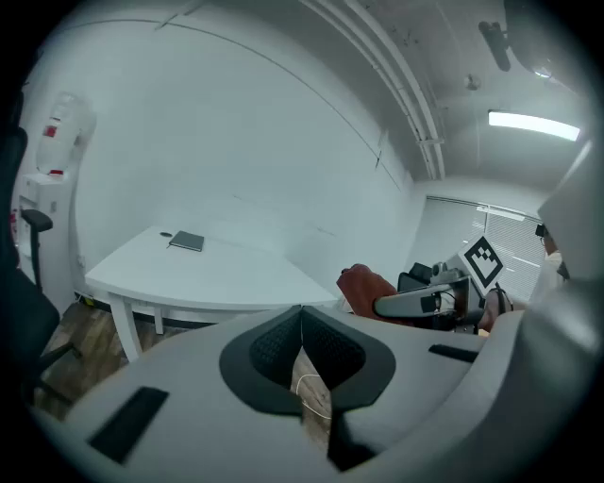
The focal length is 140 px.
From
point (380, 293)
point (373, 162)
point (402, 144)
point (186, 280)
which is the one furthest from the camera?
point (402, 144)

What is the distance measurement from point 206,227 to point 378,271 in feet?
8.159

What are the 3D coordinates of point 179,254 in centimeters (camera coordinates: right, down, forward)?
(-55.0, 5.7, 52.0)

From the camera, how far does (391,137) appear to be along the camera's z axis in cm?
166.1

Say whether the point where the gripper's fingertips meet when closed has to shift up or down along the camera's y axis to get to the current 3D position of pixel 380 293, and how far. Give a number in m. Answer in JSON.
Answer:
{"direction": "down", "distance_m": 0.021}

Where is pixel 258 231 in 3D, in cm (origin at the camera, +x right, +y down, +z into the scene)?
(-33.6, -7.5, 103.8)

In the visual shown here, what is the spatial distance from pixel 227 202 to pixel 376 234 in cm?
187.9

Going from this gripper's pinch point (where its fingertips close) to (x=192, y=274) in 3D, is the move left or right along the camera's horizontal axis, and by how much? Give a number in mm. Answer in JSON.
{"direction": "left", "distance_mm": 413}

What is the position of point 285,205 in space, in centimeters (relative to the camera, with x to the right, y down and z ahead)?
(-13.9, -28.9, 110.4)

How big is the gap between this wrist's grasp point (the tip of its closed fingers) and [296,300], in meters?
0.507

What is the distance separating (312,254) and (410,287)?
1276mm

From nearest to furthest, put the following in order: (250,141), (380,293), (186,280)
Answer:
(380,293) < (186,280) < (250,141)

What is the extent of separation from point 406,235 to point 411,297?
3060 mm

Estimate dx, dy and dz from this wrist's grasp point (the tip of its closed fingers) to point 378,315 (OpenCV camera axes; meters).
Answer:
(0.094, 0.046, 0.056)

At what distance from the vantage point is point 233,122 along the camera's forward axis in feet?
2.409

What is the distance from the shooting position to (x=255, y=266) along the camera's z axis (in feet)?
2.485

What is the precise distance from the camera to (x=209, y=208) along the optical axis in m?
0.821

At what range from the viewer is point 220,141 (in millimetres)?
736

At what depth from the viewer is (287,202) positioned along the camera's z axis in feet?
3.628

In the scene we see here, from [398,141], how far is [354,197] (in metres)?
1.556

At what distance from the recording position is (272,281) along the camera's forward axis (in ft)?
2.172

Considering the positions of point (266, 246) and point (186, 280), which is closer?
point (186, 280)

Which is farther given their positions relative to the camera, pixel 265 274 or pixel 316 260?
pixel 316 260

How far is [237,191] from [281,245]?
542 mm

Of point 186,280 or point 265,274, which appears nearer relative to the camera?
point 186,280

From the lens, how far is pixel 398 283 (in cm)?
155.9

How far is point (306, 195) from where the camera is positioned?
1.181m
